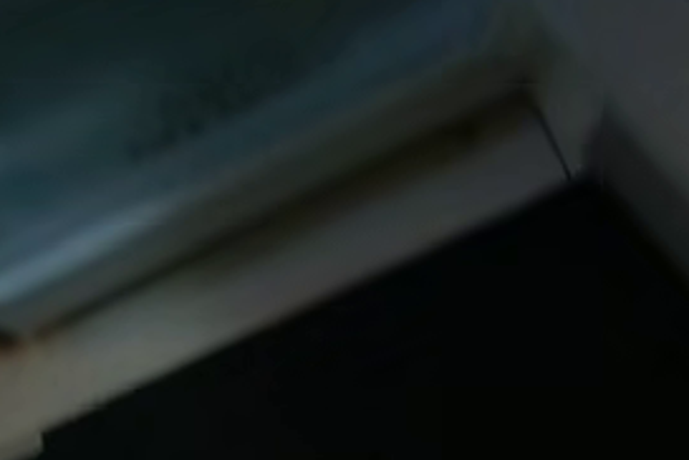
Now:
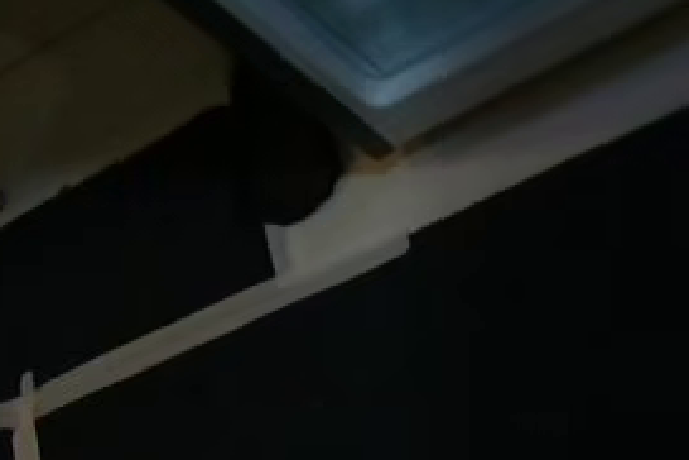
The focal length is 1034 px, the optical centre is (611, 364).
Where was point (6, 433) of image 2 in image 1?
out of view
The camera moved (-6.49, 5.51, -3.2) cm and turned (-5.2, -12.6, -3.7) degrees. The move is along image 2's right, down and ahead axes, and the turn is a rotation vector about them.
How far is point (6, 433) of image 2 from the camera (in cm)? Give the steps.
In image 1: out of view, so can't triangulate
Depth: about 89.0 cm
